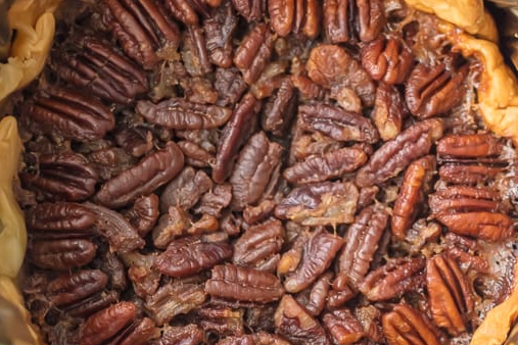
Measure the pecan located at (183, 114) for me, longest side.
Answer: 3 cm.
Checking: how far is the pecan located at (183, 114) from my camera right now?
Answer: 51 cm.
